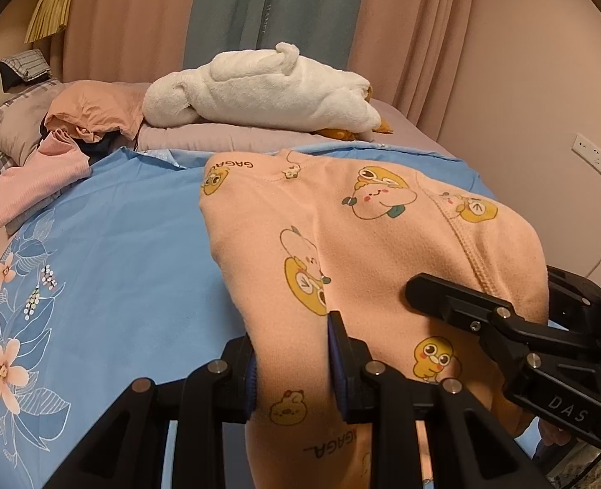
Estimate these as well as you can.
Find the distance between the white plush duck at column 266, row 89 and the surface at column 117, row 115. around 34.3 cm
From this vantage point, how far off is the blue flowered bedsheet at column 103, row 248? around 29.5 cm
camera to the small peach garment at column 341, row 240 distance pls around 13.6 cm
Which is the more distant of the surface at column 387, row 114 and the white plush duck at column 266, row 89? the surface at column 387, row 114
Please compute the straight-line distance between the small peach garment at column 341, row 240 and the surface at column 387, row 114. around 108.6 cm
Give me the depth of the surface at column 418, row 187. around 13.6 cm
what's the gap in depth from the surface at column 301, row 232 to the surface at column 225, row 98 around 34.1 cm
